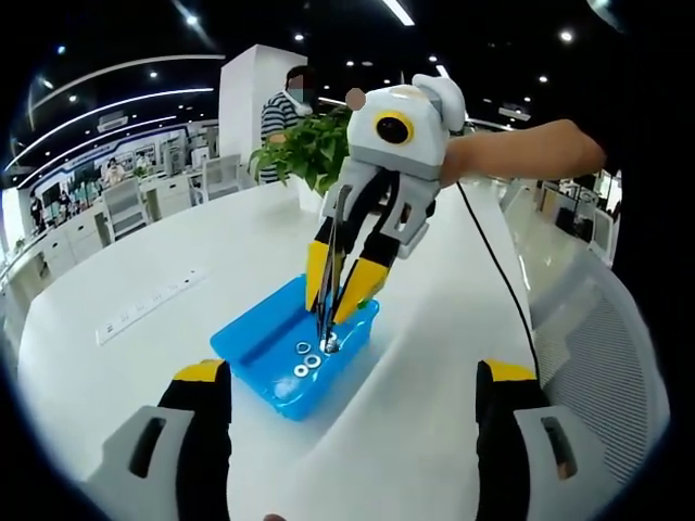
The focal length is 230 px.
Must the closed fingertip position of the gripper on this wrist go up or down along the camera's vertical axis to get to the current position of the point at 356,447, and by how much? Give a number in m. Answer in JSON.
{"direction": "down", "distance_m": 0.115}

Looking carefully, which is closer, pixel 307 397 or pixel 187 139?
pixel 307 397

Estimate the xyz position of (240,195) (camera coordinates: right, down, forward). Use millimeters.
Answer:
(-524, -306, 955)

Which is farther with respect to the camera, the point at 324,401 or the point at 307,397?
the point at 324,401

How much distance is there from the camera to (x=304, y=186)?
68.3 centimetres

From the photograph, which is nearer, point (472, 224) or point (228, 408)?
point (228, 408)

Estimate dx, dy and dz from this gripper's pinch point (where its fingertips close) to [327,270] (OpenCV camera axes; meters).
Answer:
(-0.020, -0.052, 0.039)

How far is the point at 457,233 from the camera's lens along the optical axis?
0.625 meters

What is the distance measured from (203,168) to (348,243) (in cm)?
250.0

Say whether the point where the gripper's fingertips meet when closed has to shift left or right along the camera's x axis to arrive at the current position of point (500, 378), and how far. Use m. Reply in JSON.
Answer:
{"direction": "right", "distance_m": 0.062}

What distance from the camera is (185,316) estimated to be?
28.7 centimetres

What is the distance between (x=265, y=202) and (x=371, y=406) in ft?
2.688

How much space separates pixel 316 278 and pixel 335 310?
0.025 metres

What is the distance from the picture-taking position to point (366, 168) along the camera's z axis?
0.181 metres

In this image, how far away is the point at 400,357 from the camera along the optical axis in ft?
0.852

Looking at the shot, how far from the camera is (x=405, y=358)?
0.846 ft

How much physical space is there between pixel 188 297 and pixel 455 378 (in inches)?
16.99

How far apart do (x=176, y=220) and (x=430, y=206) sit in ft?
2.955

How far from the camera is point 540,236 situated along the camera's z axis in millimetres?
3013

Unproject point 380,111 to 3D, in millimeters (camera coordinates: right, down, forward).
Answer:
(19, -100, 129)

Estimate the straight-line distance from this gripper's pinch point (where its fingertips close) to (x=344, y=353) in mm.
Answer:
117

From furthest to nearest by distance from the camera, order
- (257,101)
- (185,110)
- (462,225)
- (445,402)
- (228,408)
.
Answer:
(185,110) → (257,101) → (462,225) → (445,402) → (228,408)

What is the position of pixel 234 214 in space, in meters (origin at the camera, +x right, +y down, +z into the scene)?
(-0.411, -0.163, 0.712)

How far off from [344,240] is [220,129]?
390.5cm

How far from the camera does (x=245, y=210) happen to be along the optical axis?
2.468 ft

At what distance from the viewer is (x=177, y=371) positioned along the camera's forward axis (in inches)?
7.92

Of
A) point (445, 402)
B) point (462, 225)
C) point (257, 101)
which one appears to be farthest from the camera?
point (257, 101)
